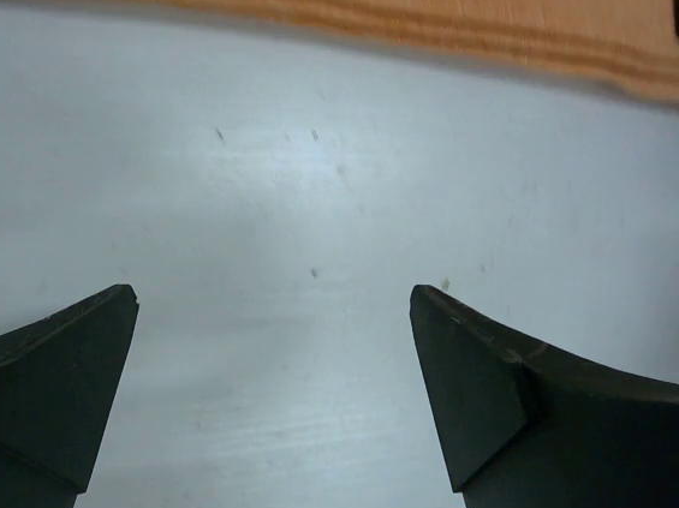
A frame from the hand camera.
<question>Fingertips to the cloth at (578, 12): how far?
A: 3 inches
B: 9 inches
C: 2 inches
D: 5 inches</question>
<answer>B: 9 inches</answer>
